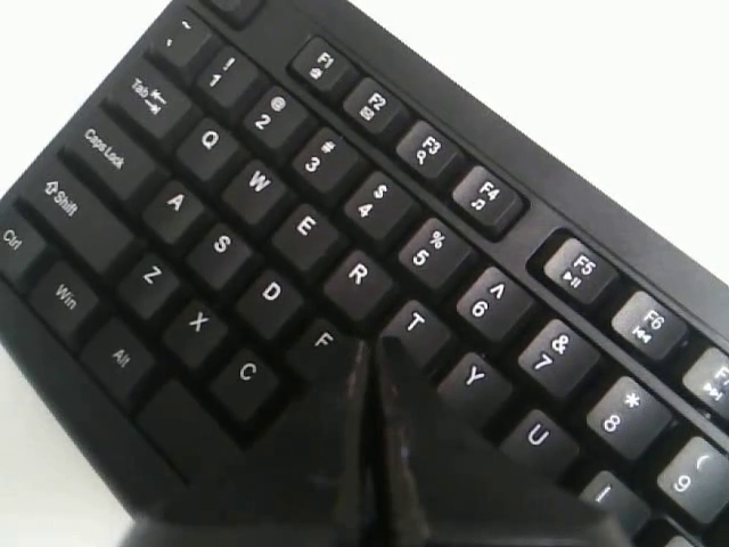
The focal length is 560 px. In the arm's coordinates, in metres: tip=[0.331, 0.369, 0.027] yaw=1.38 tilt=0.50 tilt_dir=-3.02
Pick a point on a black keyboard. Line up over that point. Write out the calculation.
Black keyboard: at (275, 187)
Spot straight below the gripper: (381, 396)
Gap right in the image ≈ -0.030 m
Gap up in the image ≈ 0.053 m
Image right, in the arm's axes = (cos(yaw), sin(yaw)) = (cos(1.38), sin(1.38)) = (0.190, 0.982)
Image up, in the arm's axes = (-sin(yaw), cos(yaw)) = (-0.982, 0.190)
Move = gap right × image right + gap up × image up = -0.030 × (0.190, 0.982) + 0.053 × (-0.982, 0.190) = (-0.058, -0.019) m
Target = tip + move = (0.331, 0.369) + (-0.058, -0.019) = (0.273, 0.350) m
Distance to move = √((-0.058)² + (-0.019)²) = 0.061 m
Lined up already (within 0.02 m)? 0.061 ≥ 0.02, so no
